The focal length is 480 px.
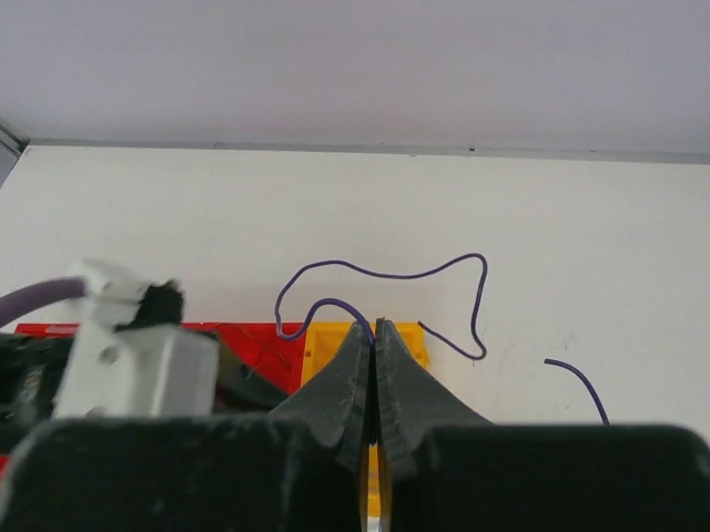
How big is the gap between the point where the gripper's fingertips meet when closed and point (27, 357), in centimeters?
16.9

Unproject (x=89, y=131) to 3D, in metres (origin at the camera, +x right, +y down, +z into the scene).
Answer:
(-0.453, -0.230, 0.826)

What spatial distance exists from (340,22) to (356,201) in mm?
225

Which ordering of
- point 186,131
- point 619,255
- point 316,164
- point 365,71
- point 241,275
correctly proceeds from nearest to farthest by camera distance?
1. point 619,255
2. point 365,71
3. point 241,275
4. point 316,164
5. point 186,131

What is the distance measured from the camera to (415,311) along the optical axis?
569mm

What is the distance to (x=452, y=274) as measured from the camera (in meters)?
0.583

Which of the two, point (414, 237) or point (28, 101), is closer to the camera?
point (414, 237)

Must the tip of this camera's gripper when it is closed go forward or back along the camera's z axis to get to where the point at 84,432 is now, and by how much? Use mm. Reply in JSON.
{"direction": "back", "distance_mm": 117}

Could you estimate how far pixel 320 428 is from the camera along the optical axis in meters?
0.068

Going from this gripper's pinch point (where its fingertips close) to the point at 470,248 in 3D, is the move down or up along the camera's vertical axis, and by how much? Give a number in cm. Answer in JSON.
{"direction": "up", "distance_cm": 4.1}

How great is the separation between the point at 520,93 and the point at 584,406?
0.373 metres

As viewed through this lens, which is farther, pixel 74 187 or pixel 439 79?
pixel 74 187

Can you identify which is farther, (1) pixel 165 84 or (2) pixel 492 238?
(1) pixel 165 84

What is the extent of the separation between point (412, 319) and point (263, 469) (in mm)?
542

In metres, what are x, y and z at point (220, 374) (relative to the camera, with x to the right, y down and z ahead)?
(-0.065, 0.052, 0.231)

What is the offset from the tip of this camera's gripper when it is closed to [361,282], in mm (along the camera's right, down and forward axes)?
(3, 1, 455)

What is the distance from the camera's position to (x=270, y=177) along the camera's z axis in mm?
719

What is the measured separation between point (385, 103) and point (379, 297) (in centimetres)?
26.1

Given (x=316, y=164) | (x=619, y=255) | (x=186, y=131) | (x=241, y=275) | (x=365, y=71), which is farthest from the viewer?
(x=186, y=131)

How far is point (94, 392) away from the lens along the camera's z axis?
15.6 cm

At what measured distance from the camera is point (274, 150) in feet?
2.446

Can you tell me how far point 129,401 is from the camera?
0.152 m

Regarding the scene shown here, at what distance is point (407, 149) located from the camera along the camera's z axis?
694 mm

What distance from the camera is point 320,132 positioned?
0.715 meters

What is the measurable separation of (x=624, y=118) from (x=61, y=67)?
2.528 ft

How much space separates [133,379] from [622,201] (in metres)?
0.606

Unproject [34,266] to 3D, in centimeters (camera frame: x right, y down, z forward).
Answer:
(-48.1, 0.1, 73.1)
